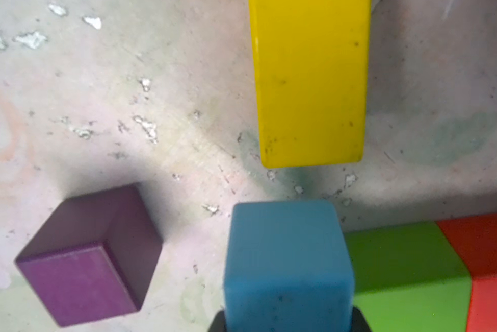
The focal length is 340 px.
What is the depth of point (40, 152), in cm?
11.8
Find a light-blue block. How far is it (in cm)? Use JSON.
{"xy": [287, 270], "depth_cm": 7.8}
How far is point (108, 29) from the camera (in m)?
0.104
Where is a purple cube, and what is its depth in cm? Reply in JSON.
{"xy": [86, 263], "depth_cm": 10.2}
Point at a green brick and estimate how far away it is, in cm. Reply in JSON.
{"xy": [413, 276], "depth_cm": 11.9}
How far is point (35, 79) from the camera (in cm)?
10.8
